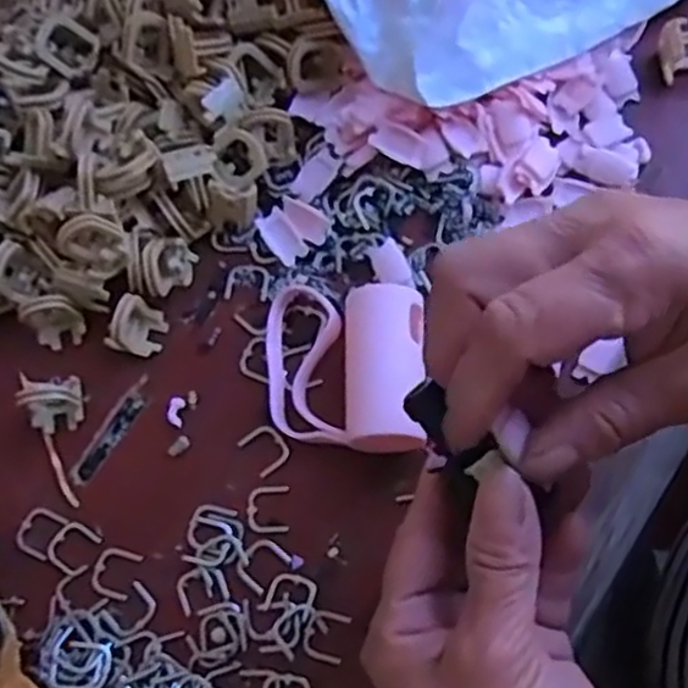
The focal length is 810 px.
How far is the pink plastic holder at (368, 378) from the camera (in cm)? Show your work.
Edge pixels: (368, 284), (368, 453)
Real size ≈ 6.8 cm
Size in the image = 453 − 284 = 169 px
Distance from the camera = focal length × real size ÷ size in the image = 810 × 6.8 ÷ 169 = 32.6 cm
